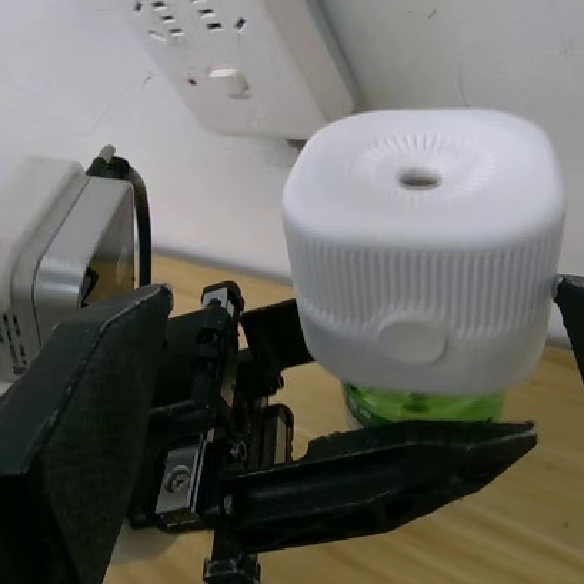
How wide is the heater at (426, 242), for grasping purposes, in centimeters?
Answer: My estimate is 5 cm.
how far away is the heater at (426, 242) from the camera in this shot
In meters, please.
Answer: Somewhere near 0.09 m.
